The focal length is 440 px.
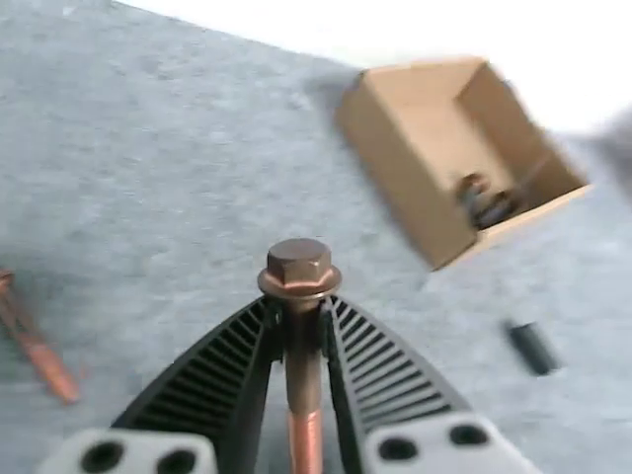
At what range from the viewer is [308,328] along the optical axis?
113 mm

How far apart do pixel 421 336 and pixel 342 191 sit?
0.119 meters

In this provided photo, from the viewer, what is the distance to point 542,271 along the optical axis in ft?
1.226

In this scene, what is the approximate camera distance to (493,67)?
0.413 metres

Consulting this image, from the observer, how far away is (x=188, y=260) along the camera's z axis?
259mm

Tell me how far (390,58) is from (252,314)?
0.367 meters

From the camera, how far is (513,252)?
373 mm

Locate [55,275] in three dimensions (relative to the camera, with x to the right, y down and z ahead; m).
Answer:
(-0.133, 0.020, 0.228)

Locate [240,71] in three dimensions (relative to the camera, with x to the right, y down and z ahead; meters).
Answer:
(-0.062, -0.134, 0.364)

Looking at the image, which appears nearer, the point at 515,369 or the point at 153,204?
the point at 153,204

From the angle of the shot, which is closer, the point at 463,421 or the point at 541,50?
the point at 463,421

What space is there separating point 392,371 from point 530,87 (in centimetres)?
45.4

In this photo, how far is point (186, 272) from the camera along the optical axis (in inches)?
10.03

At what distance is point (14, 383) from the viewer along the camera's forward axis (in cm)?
19.6

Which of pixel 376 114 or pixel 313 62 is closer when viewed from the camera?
pixel 376 114

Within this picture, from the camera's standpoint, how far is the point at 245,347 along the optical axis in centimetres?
10.6

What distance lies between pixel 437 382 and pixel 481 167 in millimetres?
364

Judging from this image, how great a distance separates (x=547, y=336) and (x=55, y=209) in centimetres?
34.2

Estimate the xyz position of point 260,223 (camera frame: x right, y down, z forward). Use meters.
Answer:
(-0.037, -0.008, 0.292)

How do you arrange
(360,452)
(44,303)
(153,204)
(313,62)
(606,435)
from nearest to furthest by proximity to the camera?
(360,452)
(44,303)
(153,204)
(606,435)
(313,62)

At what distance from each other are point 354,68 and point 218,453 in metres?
0.403

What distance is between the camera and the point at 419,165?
1.019ft

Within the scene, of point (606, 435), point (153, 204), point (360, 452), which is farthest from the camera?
point (606, 435)
